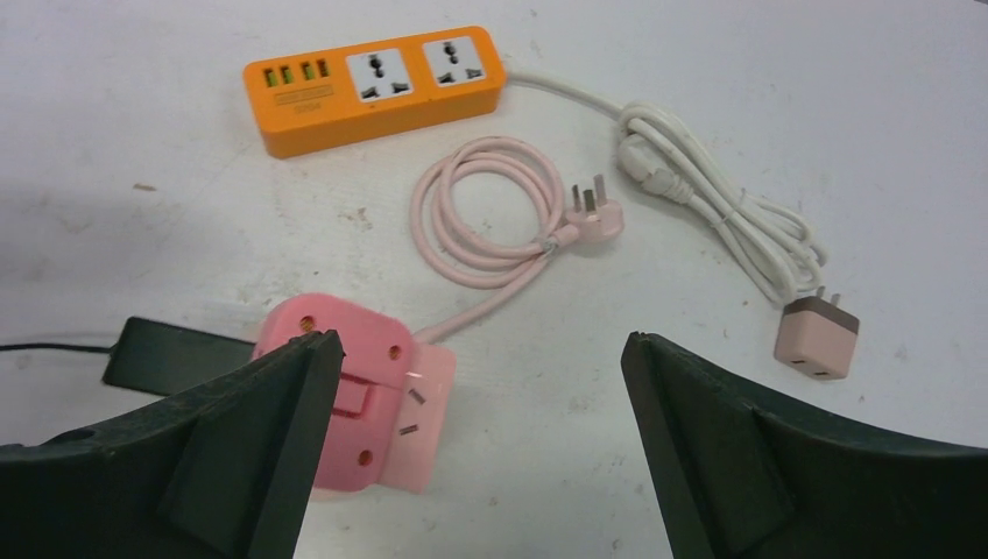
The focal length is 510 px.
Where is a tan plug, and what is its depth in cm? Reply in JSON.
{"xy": [817, 334], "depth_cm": 33.2}
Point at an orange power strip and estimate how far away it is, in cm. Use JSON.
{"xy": [373, 87], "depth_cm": 31.0}
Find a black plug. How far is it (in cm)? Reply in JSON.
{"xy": [174, 348], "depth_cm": 21.0}
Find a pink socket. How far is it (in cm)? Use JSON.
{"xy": [350, 390], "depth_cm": 19.1}
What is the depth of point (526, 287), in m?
0.327
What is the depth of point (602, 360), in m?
0.324
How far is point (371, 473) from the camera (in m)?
0.191
